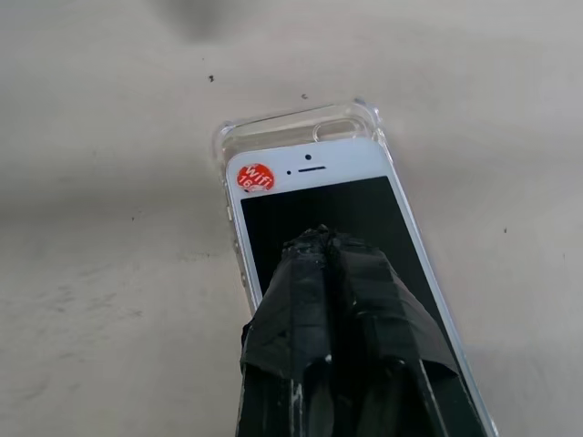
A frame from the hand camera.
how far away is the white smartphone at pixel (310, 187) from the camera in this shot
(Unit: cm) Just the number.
12.2
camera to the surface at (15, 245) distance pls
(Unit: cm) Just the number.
11.1
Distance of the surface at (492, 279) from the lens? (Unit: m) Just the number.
0.123
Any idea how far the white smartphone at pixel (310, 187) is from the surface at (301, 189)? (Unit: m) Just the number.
0.003
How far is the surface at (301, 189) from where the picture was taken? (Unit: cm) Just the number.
12.1
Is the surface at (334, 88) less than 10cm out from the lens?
No
